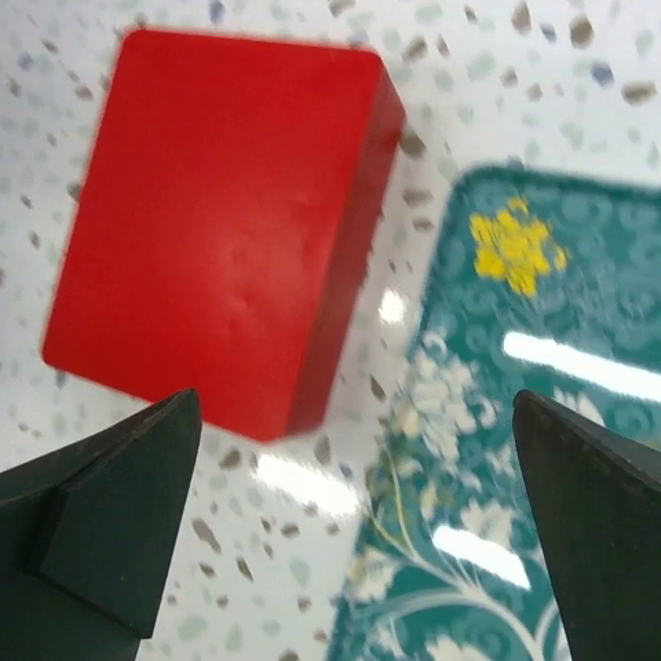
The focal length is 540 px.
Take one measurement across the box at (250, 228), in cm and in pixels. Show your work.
Real span: about 20.7 cm
Endpoints: (83, 185), (367, 259)
Span in the image = sqrt((367 - 83)^2 + (259 - 185)^2) = 293 px
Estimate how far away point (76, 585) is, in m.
0.084
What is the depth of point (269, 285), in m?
0.330
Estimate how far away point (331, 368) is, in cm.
37.3
